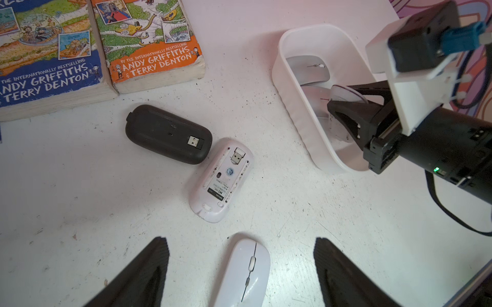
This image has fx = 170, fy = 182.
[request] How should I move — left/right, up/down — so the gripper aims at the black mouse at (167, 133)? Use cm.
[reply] To center the black mouse at (167, 133) on the tool axis, the gripper moves 10.6 cm to the left and 0.2 cm up.
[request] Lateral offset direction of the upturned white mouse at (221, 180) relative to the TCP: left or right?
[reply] Compared with the jaws, the upturned white mouse at (221, 180) is off to the left.
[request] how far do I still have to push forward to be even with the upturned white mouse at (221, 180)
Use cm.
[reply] The upturned white mouse at (221, 180) lies ahead of the gripper tips, along the gripper axis, by 12.8 cm.
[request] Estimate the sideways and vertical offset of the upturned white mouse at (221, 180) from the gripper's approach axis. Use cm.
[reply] The in-plane displacement from the gripper axis to the upturned white mouse at (221, 180) amounts to 3.4 cm to the left and 5.1 cm down.
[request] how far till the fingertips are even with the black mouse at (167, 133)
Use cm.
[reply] Depth-wise, along the approach, the black mouse at (167, 133) lies in front of the fingers by 15.4 cm.
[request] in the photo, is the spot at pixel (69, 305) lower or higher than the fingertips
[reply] In the photo, the spot at pixel (69, 305) appears lower than the fingertips.
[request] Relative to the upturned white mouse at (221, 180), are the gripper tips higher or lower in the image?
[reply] The gripper tips are lower in the image.
